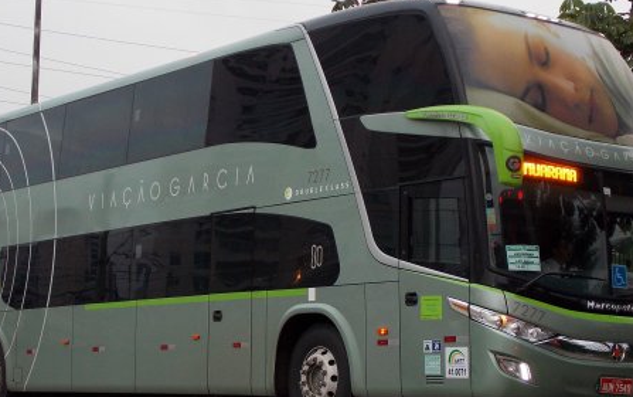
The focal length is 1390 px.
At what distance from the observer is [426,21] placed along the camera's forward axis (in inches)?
520

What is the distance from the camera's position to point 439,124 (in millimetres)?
12852

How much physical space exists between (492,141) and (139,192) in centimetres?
631

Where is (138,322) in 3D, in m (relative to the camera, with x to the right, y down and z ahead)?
(-2.19, 1.52, 17.02)

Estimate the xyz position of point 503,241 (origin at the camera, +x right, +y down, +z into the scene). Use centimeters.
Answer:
(168, 39, 1246)

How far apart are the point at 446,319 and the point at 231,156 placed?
3938 millimetres

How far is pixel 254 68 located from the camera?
15.5 m

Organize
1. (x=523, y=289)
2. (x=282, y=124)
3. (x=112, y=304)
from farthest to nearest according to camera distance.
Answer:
1. (x=112, y=304)
2. (x=282, y=124)
3. (x=523, y=289)

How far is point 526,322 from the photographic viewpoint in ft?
40.5

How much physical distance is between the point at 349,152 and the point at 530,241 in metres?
2.21

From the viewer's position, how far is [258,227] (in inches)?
596

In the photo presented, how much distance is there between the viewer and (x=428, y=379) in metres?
12.8

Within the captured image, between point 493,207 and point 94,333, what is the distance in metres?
7.19

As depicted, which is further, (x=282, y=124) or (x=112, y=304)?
(x=112, y=304)

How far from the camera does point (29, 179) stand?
64.3 feet

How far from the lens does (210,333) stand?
1570 cm

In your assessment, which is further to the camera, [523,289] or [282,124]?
[282,124]

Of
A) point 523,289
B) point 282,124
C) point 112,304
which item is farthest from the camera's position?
point 112,304

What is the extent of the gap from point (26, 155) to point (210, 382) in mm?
5762

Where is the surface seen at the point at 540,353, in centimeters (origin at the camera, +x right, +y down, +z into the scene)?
(198, 137, 1232)

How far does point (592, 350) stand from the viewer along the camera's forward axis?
12.6 meters

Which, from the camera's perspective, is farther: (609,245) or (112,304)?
(112,304)

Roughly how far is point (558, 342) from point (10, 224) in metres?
9.95
